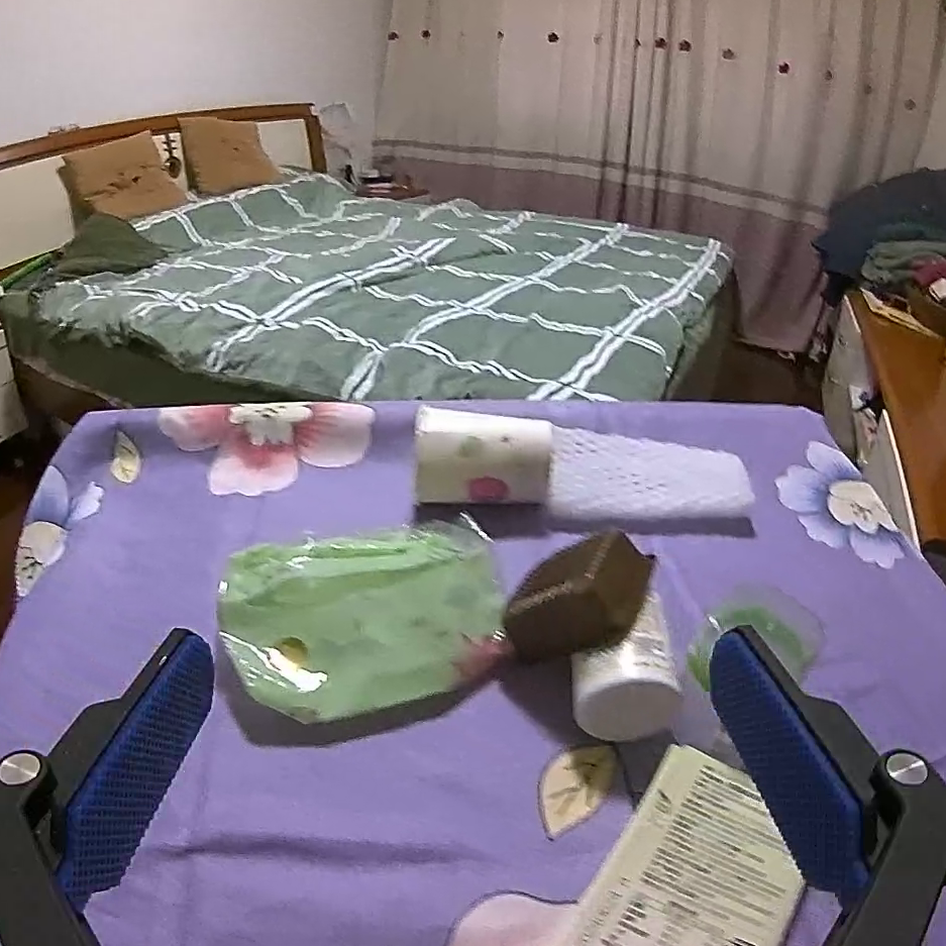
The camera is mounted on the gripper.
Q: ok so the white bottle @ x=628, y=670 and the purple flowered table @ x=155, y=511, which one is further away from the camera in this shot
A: purple flowered table
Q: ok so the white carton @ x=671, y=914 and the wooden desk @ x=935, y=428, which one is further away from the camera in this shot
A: wooden desk
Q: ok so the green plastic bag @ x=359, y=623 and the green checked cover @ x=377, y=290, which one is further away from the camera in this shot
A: green checked cover
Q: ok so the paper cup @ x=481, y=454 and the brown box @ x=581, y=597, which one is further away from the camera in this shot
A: paper cup
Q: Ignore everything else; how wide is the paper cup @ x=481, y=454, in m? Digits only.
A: 0.057
